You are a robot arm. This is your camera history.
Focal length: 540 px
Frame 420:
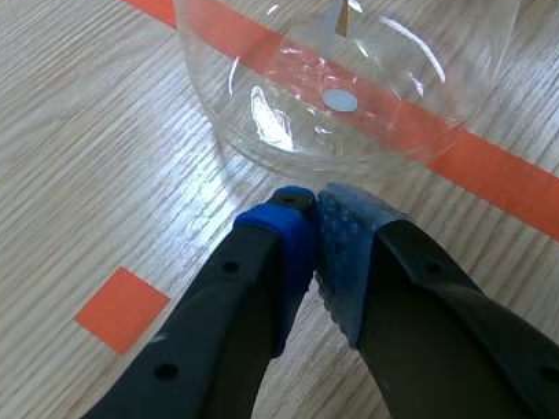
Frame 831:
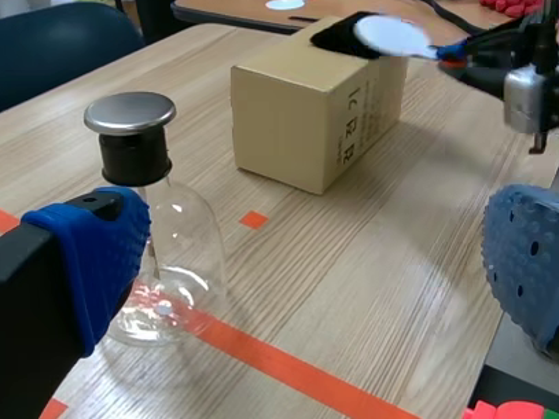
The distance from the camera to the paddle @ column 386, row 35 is 49.8 cm.
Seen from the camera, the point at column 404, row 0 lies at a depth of 97.2 cm.
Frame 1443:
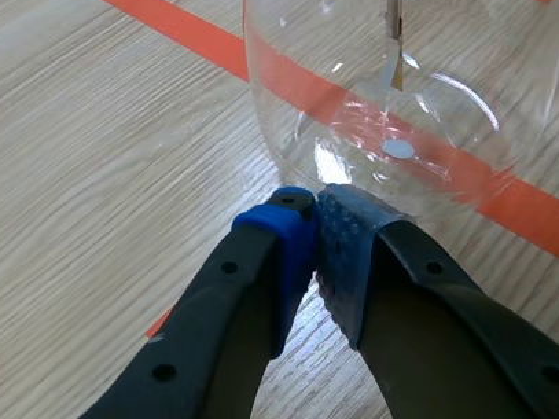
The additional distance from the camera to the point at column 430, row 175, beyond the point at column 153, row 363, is 11.8 cm.
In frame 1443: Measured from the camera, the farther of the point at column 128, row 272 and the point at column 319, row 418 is the point at column 128, row 272.
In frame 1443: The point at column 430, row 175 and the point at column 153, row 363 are 13.9 cm apart.
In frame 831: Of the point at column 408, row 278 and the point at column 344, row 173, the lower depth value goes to the point at column 408, row 278.
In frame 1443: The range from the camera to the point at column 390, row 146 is 19.2 cm.
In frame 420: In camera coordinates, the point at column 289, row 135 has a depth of 17.6 cm.
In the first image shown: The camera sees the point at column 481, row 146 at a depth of 17.2 cm.
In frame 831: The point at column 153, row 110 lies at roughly 29.2 cm from the camera.
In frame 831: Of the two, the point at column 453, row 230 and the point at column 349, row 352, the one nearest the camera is the point at column 349, row 352.
